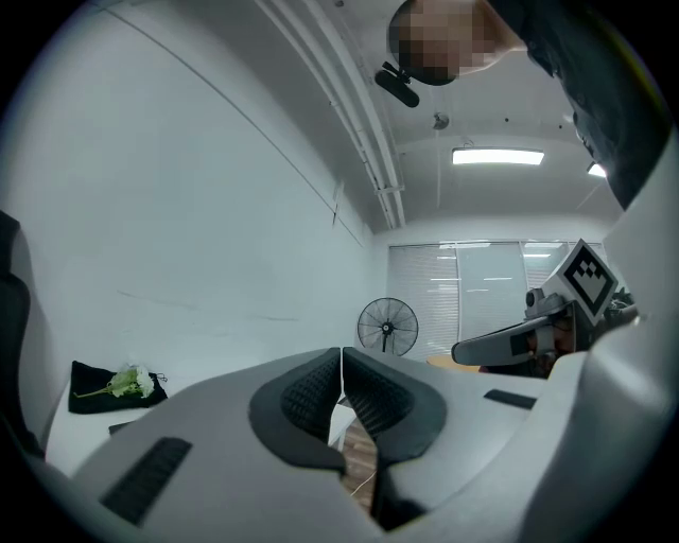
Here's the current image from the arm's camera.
Along the viewing direction, how far away is pixel (435, 313)? No need to be exact.
Answer: Around 218 cm.
Along the viewing direction, how far away is pixel (328, 127)? No need to be exact.
Answer: Around 156 cm.
Along the viewing direction, how far away is pixel (400, 250)? No need to be exact.
Answer: Around 267 cm.
Along the viewing direction, how far away is pixel (481, 325)? No need to be exact.
Answer: Around 184 cm.
Along the viewing direction, how far away is pixel (231, 277)? No need to be exact.
Answer: Around 70 cm.
Along the viewing direction, how far away is pixel (467, 351)? No need to be exact.
Answer: Around 13 cm.
